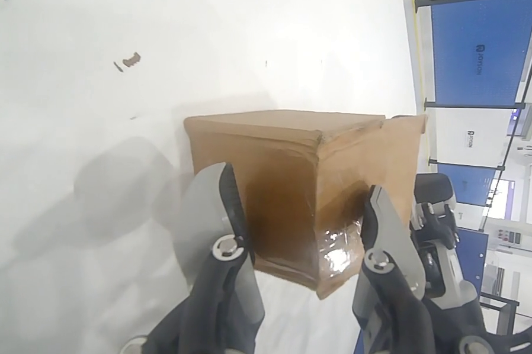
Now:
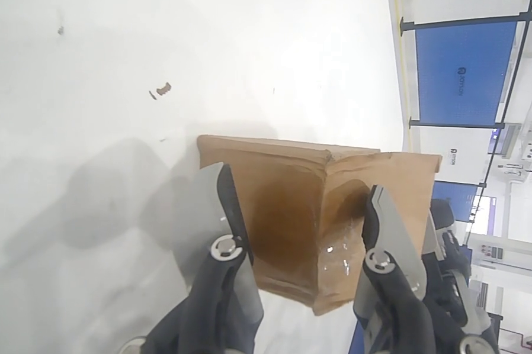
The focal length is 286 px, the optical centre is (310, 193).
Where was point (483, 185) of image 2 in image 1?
[501, 168]
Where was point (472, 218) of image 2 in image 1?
[489, 202]
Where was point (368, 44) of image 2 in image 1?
[375, 16]
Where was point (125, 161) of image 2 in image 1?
[98, 139]
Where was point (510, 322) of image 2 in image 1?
[527, 307]
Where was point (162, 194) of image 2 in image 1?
[143, 175]
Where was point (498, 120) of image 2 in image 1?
[518, 100]
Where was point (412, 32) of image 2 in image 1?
[427, 9]
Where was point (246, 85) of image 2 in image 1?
[234, 58]
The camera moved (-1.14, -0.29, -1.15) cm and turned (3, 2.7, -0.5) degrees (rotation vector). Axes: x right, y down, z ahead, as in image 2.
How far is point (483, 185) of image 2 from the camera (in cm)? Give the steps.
In image 1: (501, 168)
Lens distortion: small
Corrected for the turn = (501, 168) rotated by (-3, -2.7, 0.5) degrees = (482, 185)
Parallax in x = 482 − 483 = -1 px, too small to triangulate
Estimated depth ≈ 462.9 cm
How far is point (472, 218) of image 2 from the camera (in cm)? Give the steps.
In image 1: (489, 202)
Lens distortion: small
Corrected for the turn = (489, 202) rotated by (-3, -2.7, 0.5) degrees = (471, 218)
Parallax in x = 471 − 472 = -1 px, too small to triangulate
Estimated depth ≈ 545.9 cm
